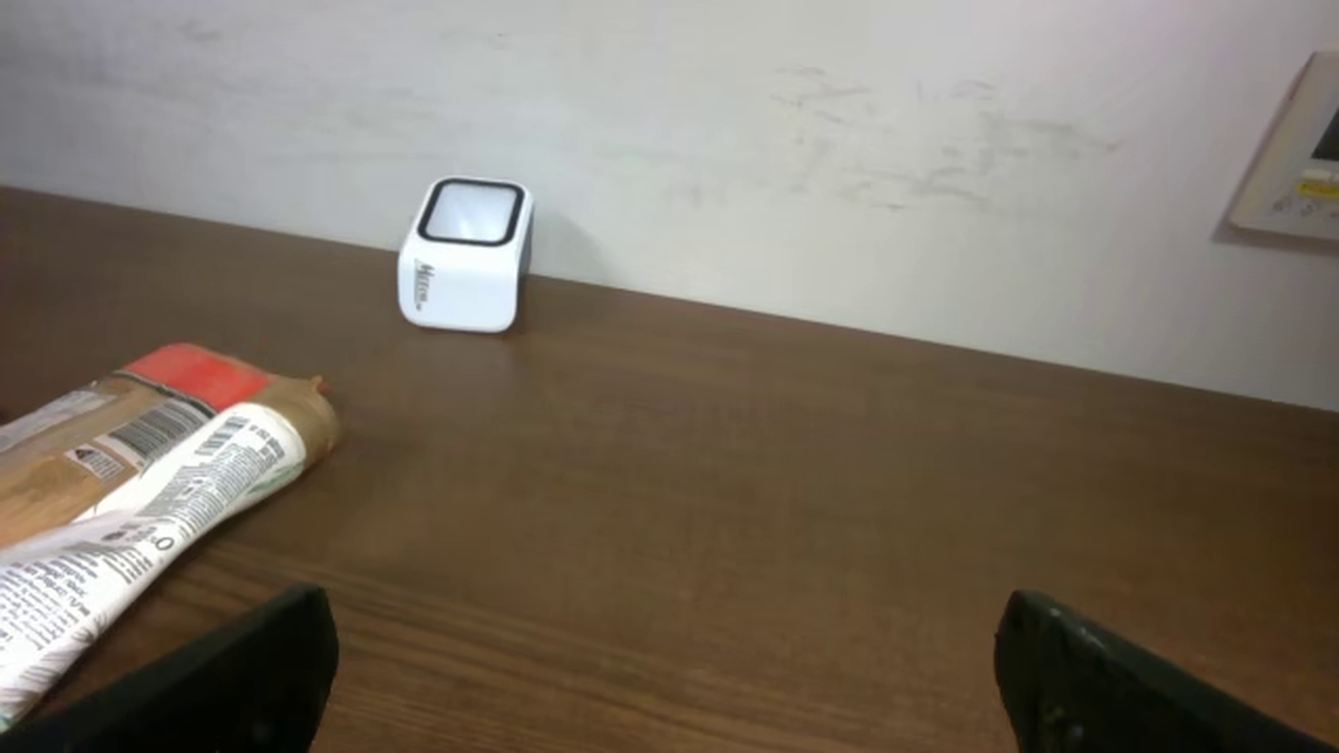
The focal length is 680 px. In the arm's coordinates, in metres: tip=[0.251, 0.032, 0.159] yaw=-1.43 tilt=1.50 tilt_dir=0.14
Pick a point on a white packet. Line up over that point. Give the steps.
White packet: at (80, 567)
Where the gripper would land: below the picture
Gap right in the picture ≈ -0.210 m
Gap up in the picture ≈ 0.119 m
Picture right, in the arm's axes = (cos(yaw), sin(yaw)) = (cos(-1.43), sin(-1.43)) = (0.140, -0.990)
Picture up, in the arm's axes = (-sin(yaw), cos(yaw)) = (0.990, 0.140)
Move = gap right · picture right + gap up · picture up = -0.210 · (0.140, -0.990) + 0.119 · (0.990, 0.140) = (0.088, 0.225) m
New position = tip + move = (0.251, 0.032) + (0.088, 0.225) = (0.339, 0.257) m
Length of the move = √(0.088² + 0.225²) = 0.242 m
Already lined up (within 0.02 m)? 0.242 ≥ 0.02, so no
